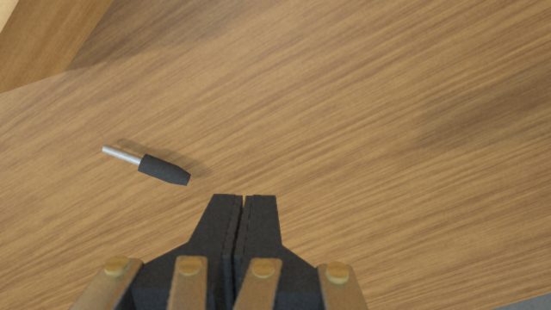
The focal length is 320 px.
> What is the true 3D distance from the point at <443, 187> to the plug at <151, 166>, in millimetres? Tell me briefly.
Around 135mm, point to point.
> How far into the scene is the point at <240, 91>, counting from the camera, in millimetres? Tell me briefly.
Somewhere near 133mm.
> what is distance of the plug at <151, 166> to the camera
Answer in millimetres. Tell me briefly.
About 142mm.
> Give an estimate of the distance between the point at <337, 164> and the point at <18, 220>. Answer in millimetres. Tell me briefly.
172mm
> Given 80mm, is the point at <104, 134> nearer the camera than that? Return a boolean.
false
> Between the point at <337, 164> and the point at <549, 288>, which is further from where the shot was taken? Answer in a sentence.
The point at <549, 288> lies farther out.
> is the point at <443, 187> closer than 86mm to the camera
Return a boolean.
false
